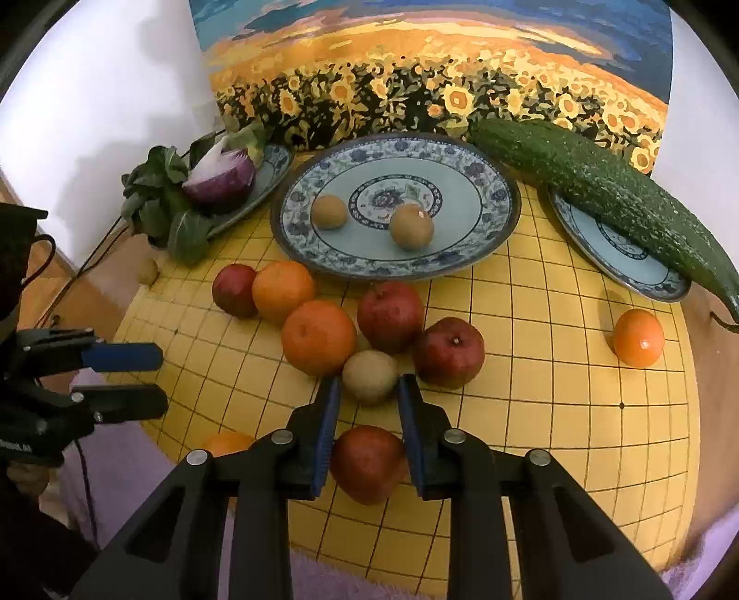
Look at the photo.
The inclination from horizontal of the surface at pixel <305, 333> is 8 deg.
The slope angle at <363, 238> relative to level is 2 deg.
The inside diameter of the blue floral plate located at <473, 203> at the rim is 6 inches.
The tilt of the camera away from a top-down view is 35 deg.
